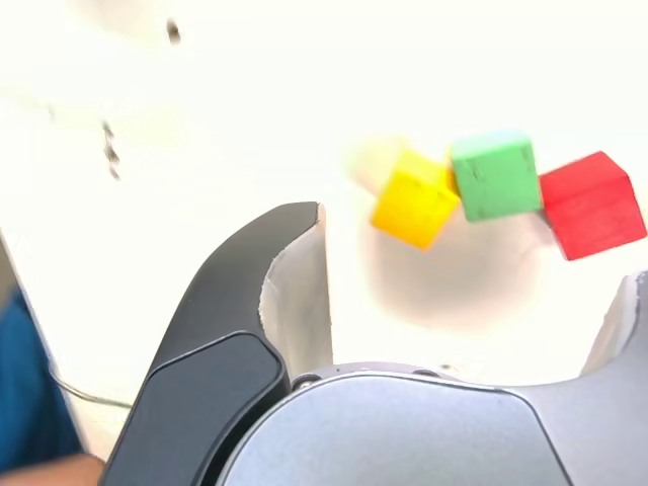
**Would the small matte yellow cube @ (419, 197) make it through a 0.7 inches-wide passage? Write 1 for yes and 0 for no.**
0

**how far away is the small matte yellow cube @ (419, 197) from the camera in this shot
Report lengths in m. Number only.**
0.229

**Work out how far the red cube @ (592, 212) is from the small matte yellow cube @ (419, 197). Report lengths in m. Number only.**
0.090

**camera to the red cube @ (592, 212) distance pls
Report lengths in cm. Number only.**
20.8

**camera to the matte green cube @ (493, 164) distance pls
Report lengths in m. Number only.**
0.210

